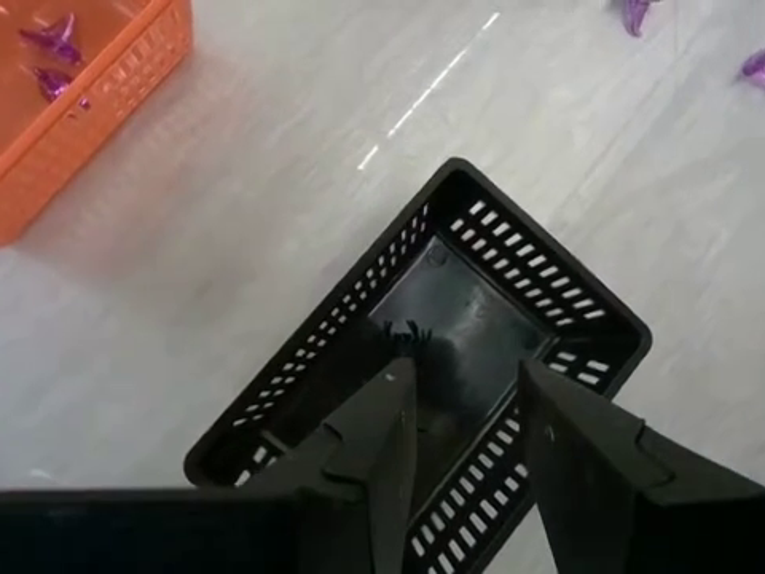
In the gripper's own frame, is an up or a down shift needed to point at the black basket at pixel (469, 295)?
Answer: You'd move down.
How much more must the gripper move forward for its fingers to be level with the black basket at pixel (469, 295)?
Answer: About 0.142 meters along the axis.
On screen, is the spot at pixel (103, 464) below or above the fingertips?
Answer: In the frame, the spot at pixel (103, 464) is below the fingertips.
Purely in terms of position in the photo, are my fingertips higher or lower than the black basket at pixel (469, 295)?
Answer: The fingertips are lower in the photo.
